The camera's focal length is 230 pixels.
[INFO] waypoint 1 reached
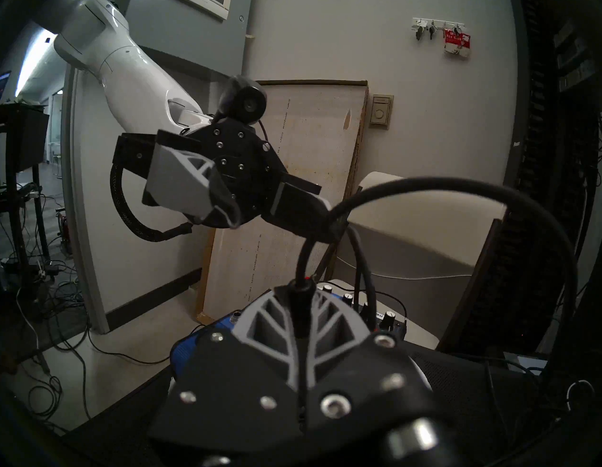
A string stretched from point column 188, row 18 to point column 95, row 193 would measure 80 cm.
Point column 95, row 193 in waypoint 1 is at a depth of 81 cm.
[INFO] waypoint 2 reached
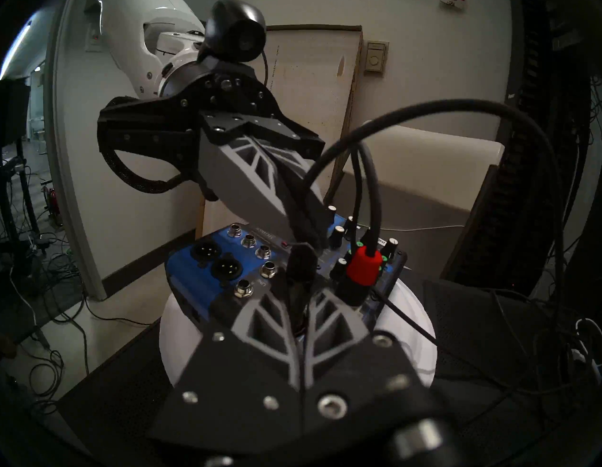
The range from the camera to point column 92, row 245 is 88 cm.
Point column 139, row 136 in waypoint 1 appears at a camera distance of 13 cm.
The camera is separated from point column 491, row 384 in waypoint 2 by 16 cm.
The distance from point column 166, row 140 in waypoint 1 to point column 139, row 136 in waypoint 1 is 2 cm.
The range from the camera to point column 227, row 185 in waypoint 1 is 17 cm.
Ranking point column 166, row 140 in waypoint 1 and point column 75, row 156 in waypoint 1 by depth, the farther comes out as point column 75, row 156 in waypoint 1.
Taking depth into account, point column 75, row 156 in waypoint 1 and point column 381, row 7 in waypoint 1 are 139 cm apart.
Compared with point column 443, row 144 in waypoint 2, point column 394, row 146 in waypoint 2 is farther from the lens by 10 cm.
